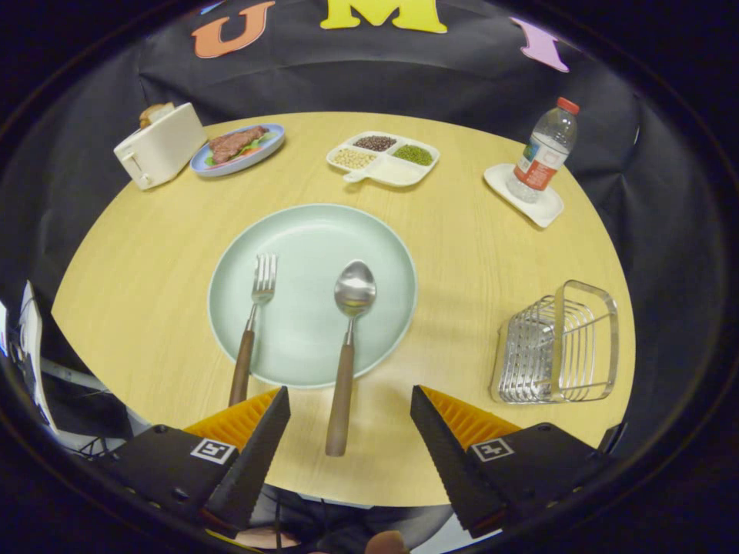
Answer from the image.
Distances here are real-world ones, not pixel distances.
The vector from point (455, 312) to point (243, 181) has a length of 39.9 centimeters.
Between point (469, 151) and point (353, 409), the distance is 54.2 centimeters.
Point (469, 151) is at a depth of 42.4 centimeters.
Along the depth axis, point (207, 126) lies beyond point (243, 181) by 20.1 centimeters.
Of point (353, 409) and point (455, 312), the more remote from the camera is point (455, 312).
Point (428, 163) appears at a camera distance of 36.6 centimeters.
